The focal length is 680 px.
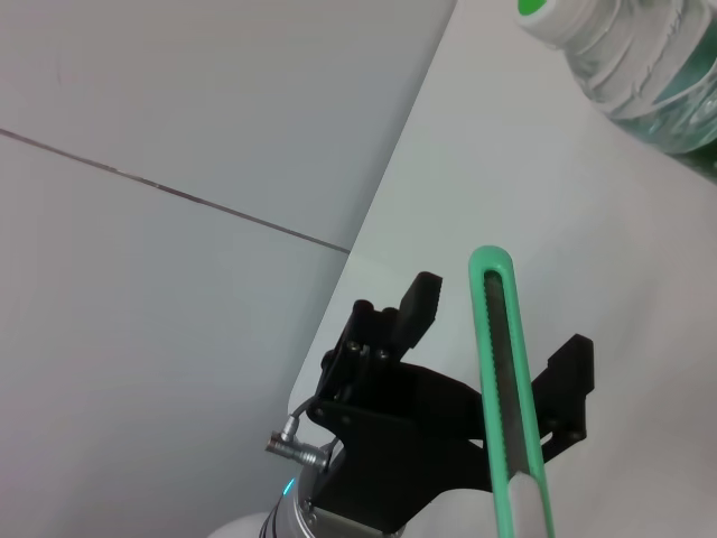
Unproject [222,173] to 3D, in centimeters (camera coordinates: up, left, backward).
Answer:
(9.9, 14.6, -69.0)

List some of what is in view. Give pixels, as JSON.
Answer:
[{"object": "art knife", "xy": [506, 381]}, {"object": "water bottle", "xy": [627, 56]}]

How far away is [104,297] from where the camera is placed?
2.266 feet

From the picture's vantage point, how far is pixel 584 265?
0.446m

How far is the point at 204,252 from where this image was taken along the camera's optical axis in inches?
28.09

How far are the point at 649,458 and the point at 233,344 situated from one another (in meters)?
0.498

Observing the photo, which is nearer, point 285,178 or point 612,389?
point 612,389

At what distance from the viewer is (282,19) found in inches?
25.92

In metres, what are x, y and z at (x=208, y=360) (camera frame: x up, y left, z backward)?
(-0.100, 0.175, -0.756)

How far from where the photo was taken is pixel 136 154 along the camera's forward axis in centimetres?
65.4

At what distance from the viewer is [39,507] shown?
2.440 ft

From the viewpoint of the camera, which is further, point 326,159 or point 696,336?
point 326,159

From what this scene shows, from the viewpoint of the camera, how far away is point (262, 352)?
0.778 meters

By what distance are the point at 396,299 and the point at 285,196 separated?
0.179 m

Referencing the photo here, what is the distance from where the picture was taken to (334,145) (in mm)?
724

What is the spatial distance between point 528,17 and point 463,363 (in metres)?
0.308

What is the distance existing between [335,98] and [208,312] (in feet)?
0.871
